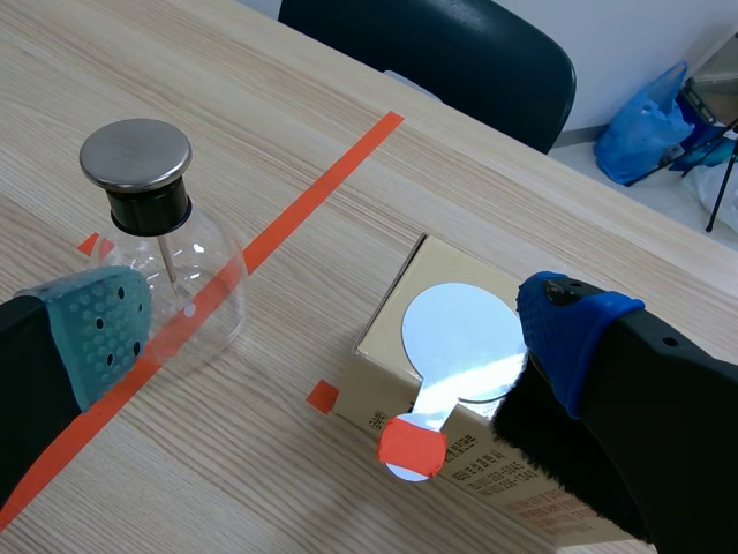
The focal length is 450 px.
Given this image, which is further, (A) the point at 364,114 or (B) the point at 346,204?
(A) the point at 364,114

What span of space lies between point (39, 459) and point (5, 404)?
25.5 centimetres

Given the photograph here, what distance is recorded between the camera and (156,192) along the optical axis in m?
0.216

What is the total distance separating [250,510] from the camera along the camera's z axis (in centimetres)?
27.1

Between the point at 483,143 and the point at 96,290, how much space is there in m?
0.494

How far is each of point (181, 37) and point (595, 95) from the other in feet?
4.992

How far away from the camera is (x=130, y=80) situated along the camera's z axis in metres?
0.475

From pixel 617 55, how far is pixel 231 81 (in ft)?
4.773

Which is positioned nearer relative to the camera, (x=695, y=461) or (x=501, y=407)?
(x=695, y=461)

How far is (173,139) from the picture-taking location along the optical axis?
0.728 feet

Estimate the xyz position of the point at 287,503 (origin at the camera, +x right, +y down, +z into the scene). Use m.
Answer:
(-0.055, 0.142, 0.277)

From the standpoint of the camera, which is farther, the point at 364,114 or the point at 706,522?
the point at 364,114

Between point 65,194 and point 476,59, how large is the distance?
483mm

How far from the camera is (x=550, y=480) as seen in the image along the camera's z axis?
21.8 centimetres

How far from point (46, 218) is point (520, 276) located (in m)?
0.408

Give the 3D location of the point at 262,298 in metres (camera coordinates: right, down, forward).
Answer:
(-0.089, 0.019, 0.356)

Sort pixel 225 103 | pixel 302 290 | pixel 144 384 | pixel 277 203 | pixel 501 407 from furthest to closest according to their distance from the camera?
pixel 225 103 → pixel 277 203 → pixel 302 290 → pixel 144 384 → pixel 501 407

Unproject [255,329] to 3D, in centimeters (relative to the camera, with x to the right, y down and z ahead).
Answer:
(-9.1, 4.1, 34.0)

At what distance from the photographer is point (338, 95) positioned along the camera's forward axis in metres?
0.527

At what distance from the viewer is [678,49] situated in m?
1.536

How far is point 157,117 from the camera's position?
451mm

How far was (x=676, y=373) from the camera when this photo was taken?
6.7 cm

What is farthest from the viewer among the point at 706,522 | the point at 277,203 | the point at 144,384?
the point at 277,203
